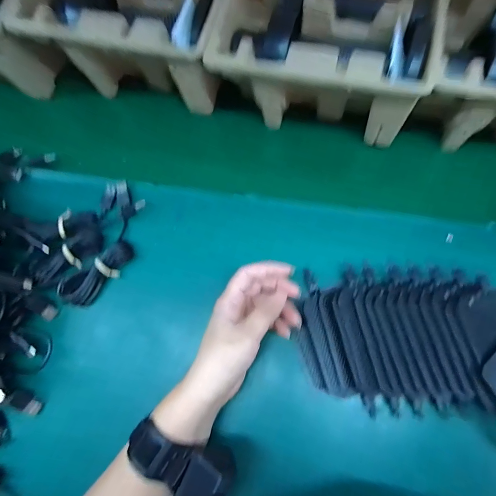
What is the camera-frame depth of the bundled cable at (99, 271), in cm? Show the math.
Edge pixels: (62, 301), (134, 248)
Physical size across the view ≈ 9.9 cm
Size in pixels = √((134 - 62)² + (301 - 248)²) = 89 px
Focal length ≈ 340 px
Distance = focal length × physical size / size in pixels = 340 × 9.9 / 89 = 37.8 cm
